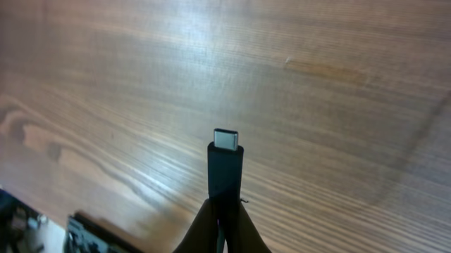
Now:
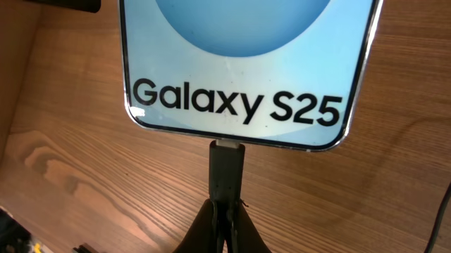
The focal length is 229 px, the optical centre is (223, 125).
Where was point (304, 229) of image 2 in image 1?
[317, 186]
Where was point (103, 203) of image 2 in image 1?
[92, 168]
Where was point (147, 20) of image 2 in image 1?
moved
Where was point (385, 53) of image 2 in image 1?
out of view
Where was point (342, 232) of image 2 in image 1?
[361, 188]
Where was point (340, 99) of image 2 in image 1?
moved
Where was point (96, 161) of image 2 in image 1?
[77, 124]
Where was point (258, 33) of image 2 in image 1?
out of view
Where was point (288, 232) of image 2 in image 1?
[299, 190]
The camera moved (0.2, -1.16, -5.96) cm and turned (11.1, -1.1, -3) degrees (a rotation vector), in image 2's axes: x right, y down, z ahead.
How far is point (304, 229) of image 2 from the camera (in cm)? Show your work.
Match in image 1: (317, 186)
Lens distortion: small
Without the rotation = (317, 186) rotated by (-11.1, 1.1, 3) degrees = (325, 243)
Parallax in x = 325 - 304 = 21 px
Pixels from centre = 325 - 223 = 102 px
Depth = (focal length * move right - pixels from centre * move ahead) / parallax = (229 * 0.2 - 102 * (-5.96)) / 21 = (45.8 - (-607.92)) / 21 = 653.72 / 21 = 31.1 cm
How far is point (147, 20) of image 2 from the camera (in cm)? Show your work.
Match in image 1: it moved, so can't triangulate
Depth ~ 7.0 cm
